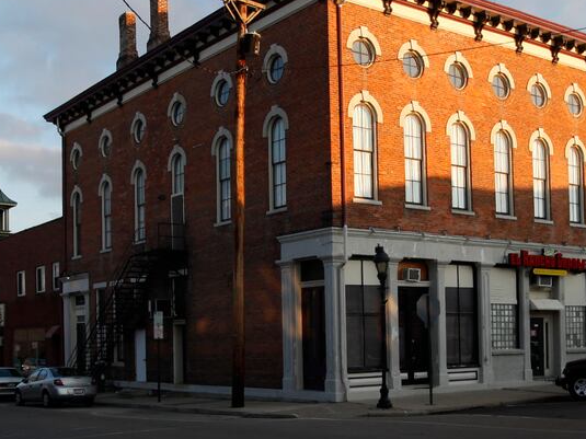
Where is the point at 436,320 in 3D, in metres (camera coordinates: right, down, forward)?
(3.89, 2.73, 29.17)

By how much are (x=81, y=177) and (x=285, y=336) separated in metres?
16.4

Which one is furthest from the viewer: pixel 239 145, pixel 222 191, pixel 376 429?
pixel 222 191

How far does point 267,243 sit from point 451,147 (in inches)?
234

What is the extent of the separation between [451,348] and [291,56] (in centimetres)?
931

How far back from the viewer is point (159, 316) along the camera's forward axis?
3008 centimetres

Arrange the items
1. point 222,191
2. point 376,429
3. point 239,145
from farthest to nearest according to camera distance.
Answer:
point 222,191 > point 239,145 > point 376,429

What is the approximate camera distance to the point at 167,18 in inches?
1492

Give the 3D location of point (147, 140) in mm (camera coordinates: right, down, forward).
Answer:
(-4949, -2679, 36322)

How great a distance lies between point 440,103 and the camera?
3009cm

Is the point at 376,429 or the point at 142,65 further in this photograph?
the point at 142,65

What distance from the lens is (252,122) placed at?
30414 mm

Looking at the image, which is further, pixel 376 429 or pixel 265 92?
pixel 265 92

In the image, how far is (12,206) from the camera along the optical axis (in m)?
59.4

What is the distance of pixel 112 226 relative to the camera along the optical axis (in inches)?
1535

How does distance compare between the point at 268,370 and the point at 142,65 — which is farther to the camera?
the point at 142,65

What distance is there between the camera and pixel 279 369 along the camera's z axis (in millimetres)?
28664

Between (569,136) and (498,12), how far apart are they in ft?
18.1

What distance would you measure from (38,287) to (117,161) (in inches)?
506

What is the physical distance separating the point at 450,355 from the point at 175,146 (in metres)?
11.0

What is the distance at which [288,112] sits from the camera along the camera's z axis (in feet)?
94.3

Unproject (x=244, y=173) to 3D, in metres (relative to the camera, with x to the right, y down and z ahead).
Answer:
(-1.33, -1.26, 29.38)

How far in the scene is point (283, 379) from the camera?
2834 cm
